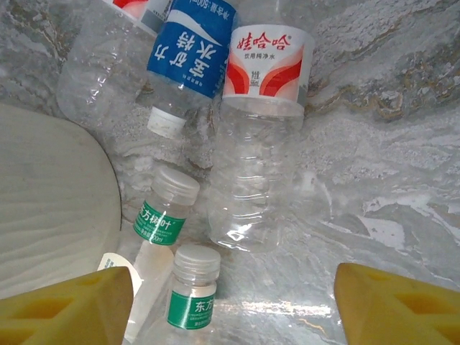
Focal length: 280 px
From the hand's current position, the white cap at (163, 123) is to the left.
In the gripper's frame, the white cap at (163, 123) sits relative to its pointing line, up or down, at 0.8 centimeters up.
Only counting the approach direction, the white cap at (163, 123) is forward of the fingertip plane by 16.3 centimeters.
